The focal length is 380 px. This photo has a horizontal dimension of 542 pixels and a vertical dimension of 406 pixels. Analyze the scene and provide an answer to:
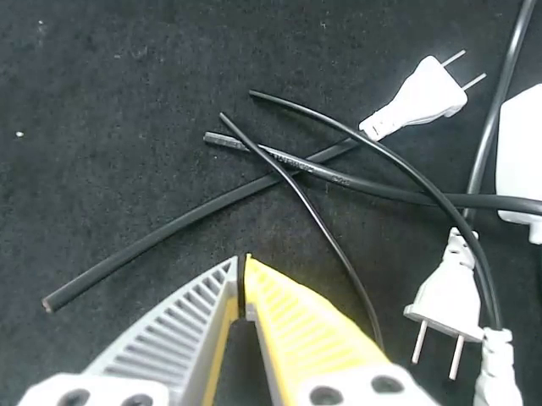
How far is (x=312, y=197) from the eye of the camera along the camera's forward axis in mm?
152

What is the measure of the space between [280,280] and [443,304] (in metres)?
0.061

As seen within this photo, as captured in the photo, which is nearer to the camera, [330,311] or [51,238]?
[330,311]

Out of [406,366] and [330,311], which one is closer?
[330,311]

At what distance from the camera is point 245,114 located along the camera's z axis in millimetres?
157

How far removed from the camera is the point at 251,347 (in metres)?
0.140

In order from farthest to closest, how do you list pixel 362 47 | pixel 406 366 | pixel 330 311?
pixel 362 47 > pixel 406 366 > pixel 330 311

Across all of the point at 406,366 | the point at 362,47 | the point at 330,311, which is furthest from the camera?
the point at 362,47

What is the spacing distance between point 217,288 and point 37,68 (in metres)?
0.123

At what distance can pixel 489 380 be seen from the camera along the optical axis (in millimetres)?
129

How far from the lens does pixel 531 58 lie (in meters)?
0.164

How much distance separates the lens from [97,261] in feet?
0.477

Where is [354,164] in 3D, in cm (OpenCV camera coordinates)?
(3.7, -1.4, 15.4)

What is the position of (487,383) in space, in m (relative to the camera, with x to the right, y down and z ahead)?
(0.075, 0.062, 0.129)

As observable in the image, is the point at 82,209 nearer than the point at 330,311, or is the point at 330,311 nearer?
the point at 330,311

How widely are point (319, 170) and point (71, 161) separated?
0.097 m

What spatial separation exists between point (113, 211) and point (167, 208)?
2.0cm

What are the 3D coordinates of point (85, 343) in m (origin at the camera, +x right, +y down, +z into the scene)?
(-0.064, 0.053, 0.140)

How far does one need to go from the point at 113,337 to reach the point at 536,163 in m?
0.167

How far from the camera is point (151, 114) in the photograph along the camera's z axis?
0.513ft

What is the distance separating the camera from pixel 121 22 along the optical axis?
16.4 centimetres

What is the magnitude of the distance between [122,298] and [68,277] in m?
0.022

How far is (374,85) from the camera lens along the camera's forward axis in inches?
6.32
